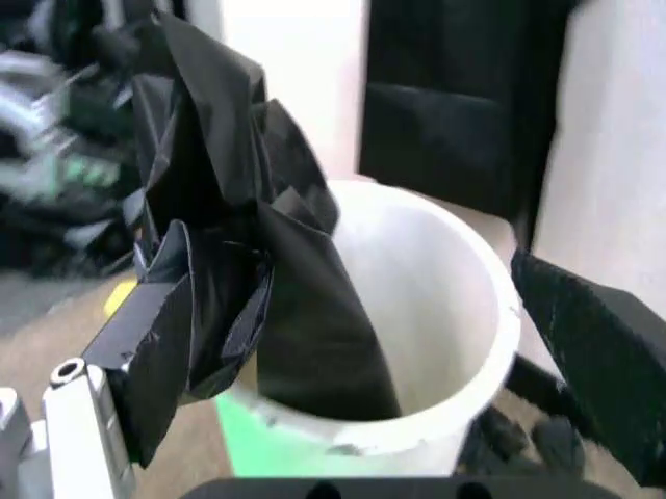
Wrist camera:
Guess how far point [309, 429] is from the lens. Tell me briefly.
It's 17.4 centimeters away.
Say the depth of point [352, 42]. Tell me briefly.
About 56.1 centimeters from the camera.
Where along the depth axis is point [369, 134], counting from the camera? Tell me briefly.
I'd say 49.8 centimeters.
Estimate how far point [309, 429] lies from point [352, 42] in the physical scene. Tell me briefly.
Best guess: 51.2 centimeters.
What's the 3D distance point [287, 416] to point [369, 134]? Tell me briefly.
Around 38.3 centimeters.
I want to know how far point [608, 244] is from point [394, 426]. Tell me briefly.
Just about 39.3 centimeters.
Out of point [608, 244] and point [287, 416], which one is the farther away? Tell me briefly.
That's point [608, 244].
